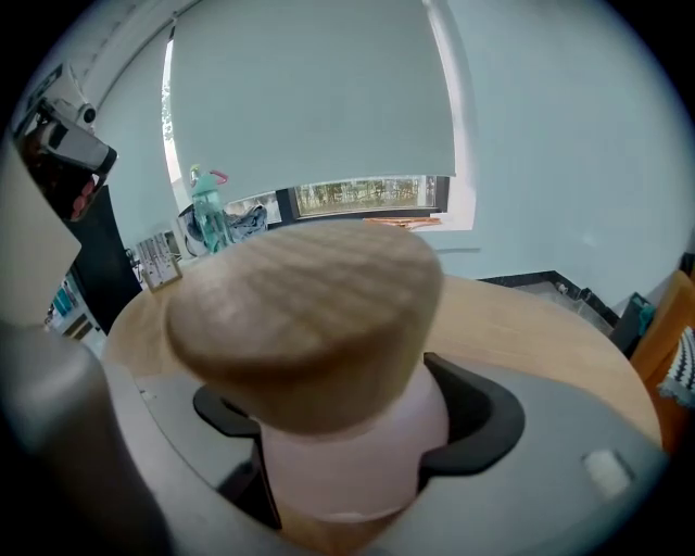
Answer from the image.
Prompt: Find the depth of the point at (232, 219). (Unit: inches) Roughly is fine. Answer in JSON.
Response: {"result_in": 30}

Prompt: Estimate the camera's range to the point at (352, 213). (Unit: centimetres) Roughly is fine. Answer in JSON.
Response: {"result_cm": 92}

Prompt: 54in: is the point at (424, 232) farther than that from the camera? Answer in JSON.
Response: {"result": false}

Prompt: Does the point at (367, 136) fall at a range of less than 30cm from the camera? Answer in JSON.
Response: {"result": false}

